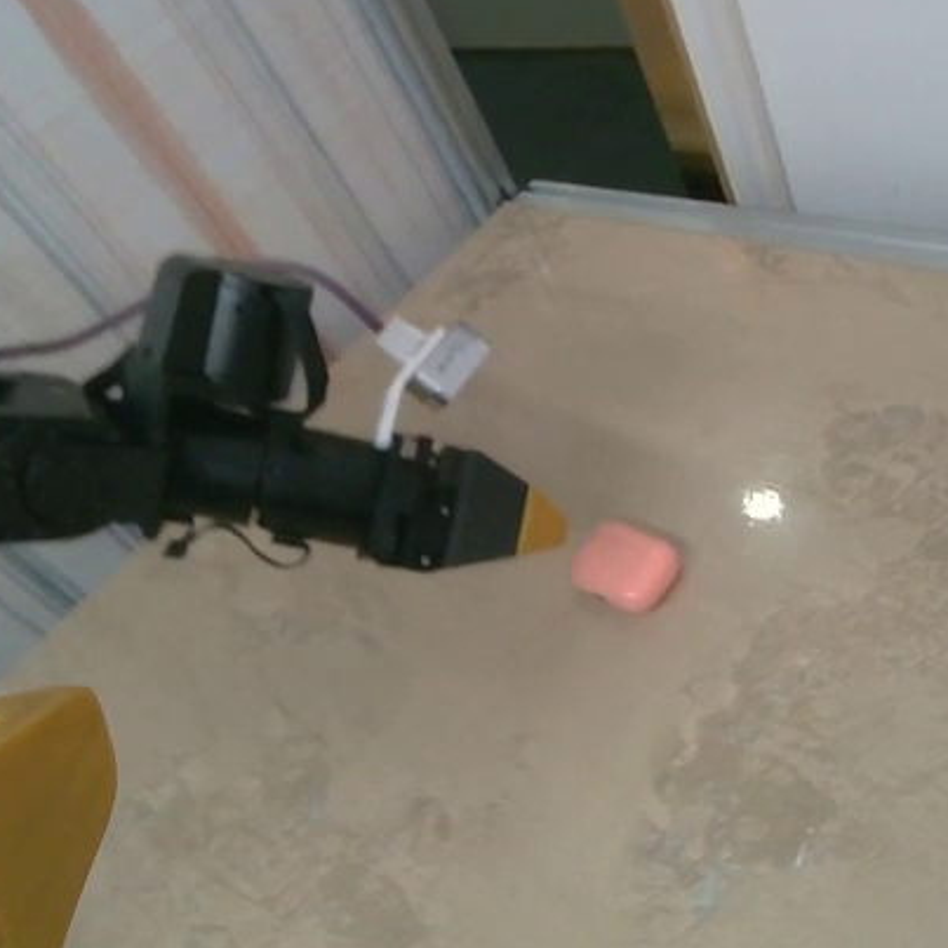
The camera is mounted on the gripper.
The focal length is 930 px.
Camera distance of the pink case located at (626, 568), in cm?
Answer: 51.2 centimeters
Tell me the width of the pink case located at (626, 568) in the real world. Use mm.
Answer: 58 millimeters
